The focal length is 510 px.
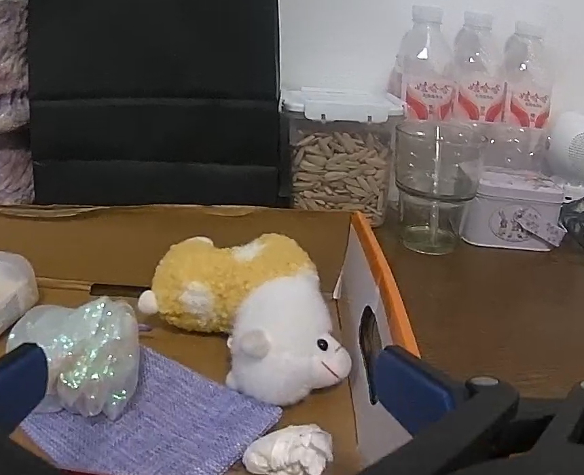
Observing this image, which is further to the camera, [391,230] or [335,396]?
[391,230]

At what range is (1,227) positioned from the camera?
34.4cm

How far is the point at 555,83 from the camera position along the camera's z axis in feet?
1.787

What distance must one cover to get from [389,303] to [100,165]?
35.3 centimetres

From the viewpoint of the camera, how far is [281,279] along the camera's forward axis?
0.291 m

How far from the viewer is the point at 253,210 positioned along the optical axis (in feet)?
1.123

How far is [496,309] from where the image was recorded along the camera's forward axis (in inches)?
14.63

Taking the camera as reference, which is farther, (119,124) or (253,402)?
(119,124)

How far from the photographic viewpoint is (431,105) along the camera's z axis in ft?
1.645

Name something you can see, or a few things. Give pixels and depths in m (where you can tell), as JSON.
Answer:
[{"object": "plush toy", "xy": [252, 303], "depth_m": 0.277}, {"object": "glass", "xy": [436, 187]}, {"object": "crumpled tissue", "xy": [289, 447], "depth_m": 0.211}, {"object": "shiny bag", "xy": [88, 351], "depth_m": 0.217}, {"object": "open cardboard box", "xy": [383, 274], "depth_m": 0.261}, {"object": "seed jar", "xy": [340, 153], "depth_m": 0.479}]

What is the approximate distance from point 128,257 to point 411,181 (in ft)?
0.865

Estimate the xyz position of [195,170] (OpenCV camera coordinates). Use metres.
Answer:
(-0.092, -0.065, 0.479)

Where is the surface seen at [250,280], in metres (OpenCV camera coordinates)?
(-0.024, 0.025, 0.295)

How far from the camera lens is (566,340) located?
0.333m

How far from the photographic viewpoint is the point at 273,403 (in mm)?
252

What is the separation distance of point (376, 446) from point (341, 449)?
0.079 ft

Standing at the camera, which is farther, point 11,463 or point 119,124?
point 119,124

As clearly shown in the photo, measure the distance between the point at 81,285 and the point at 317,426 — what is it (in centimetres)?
22.7
